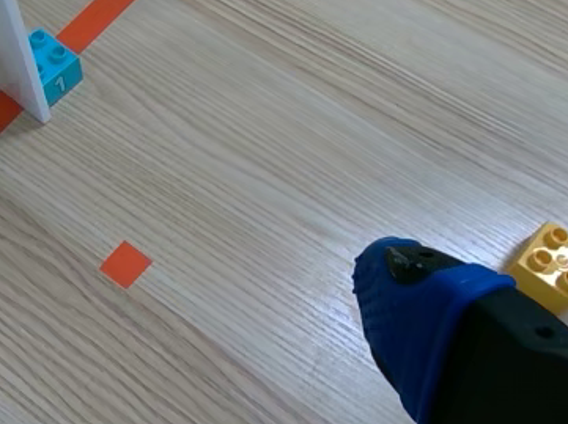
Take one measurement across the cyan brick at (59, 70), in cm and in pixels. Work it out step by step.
Real size ≈ 3.4 cm
Edge pixels: (49, 34), (66, 93)
Size in the image = sqrt((66 - 49)^2 + (93 - 34)^2) = 61 px
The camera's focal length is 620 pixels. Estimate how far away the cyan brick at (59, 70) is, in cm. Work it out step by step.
Depth = focal length * real size / size in the image = 620 * 3.4 / 61 = 34.6 cm
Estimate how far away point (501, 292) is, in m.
0.091
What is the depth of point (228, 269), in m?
0.317
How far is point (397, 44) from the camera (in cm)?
37.1
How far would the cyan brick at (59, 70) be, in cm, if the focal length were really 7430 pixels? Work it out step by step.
Depth = focal length * real size / size in the image = 7430 * 3.4 / 61 = 414.1 cm
